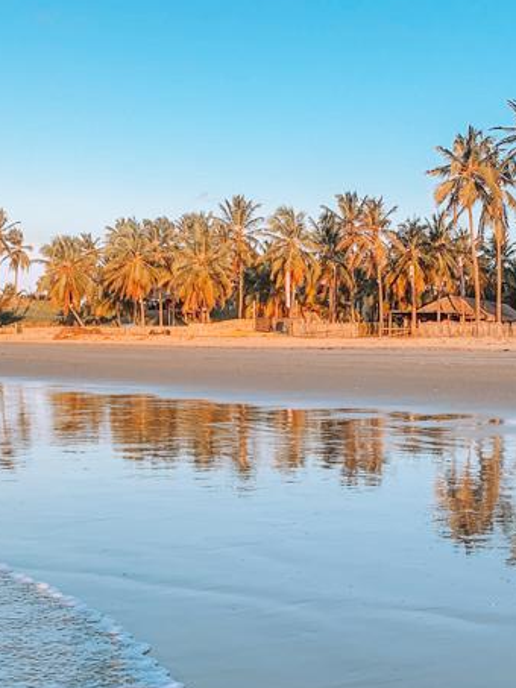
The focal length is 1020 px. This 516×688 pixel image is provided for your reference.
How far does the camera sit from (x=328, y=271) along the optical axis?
78598 mm

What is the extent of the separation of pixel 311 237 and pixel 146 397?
5680 cm

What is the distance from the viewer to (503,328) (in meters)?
50.2

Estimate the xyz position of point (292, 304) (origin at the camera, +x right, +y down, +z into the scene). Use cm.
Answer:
(263, -286, 7812)

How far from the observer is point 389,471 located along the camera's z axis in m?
10.4

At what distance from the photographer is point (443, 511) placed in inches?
314

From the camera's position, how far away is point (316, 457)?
459 inches

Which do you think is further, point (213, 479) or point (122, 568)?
point (213, 479)

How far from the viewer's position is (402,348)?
47.8 metres

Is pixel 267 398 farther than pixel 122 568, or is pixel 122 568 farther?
pixel 267 398

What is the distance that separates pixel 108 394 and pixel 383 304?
5145 cm

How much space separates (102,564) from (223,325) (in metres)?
72.4

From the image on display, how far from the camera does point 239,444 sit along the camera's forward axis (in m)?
13.1

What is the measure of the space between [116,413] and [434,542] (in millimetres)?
12496

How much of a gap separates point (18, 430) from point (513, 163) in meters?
55.9

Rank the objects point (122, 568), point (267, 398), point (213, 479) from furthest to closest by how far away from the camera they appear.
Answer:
point (267, 398), point (213, 479), point (122, 568)

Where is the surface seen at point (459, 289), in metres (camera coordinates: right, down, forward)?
(14.99, -3.97, 76.43)

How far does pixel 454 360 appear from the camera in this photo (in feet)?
115

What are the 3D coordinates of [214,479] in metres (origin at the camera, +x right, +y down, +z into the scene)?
(-0.42, 1.33, 9.95)

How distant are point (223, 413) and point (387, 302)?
61392 mm

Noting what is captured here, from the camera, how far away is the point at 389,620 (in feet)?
16.2

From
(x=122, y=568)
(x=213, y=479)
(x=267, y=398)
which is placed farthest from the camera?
(x=267, y=398)
